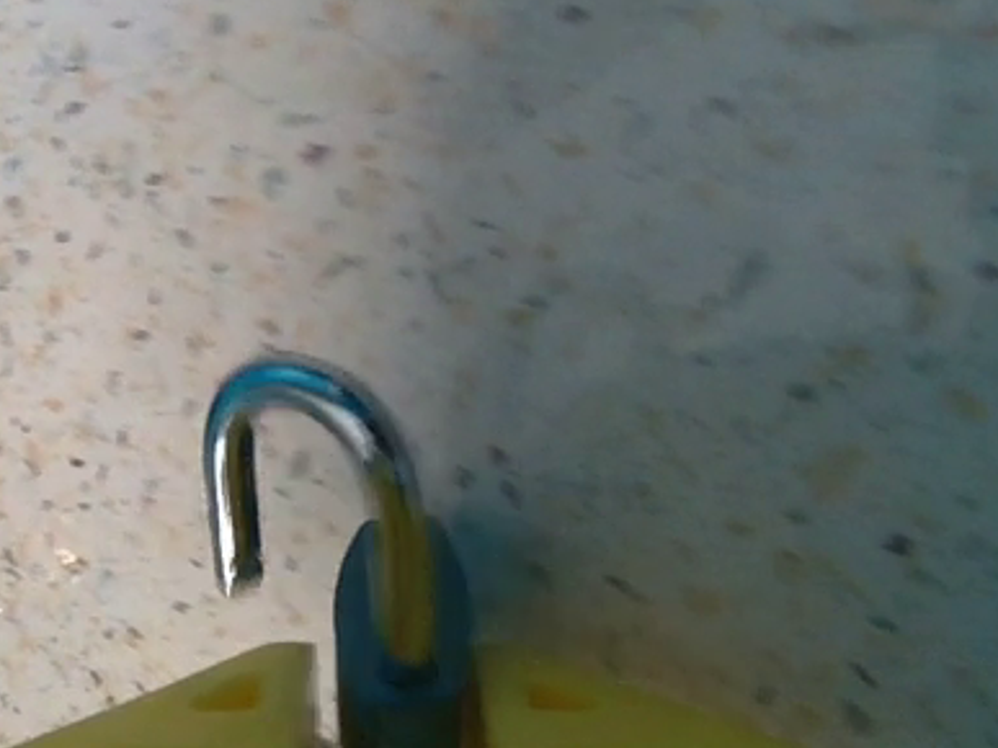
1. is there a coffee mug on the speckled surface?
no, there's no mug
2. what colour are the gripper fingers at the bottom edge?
they're a yellowish green.
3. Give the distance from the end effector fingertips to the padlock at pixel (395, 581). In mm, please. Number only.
17
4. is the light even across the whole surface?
no, the left side is bright while the right side is in shadow.
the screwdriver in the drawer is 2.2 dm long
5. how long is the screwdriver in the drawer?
2.2 dm
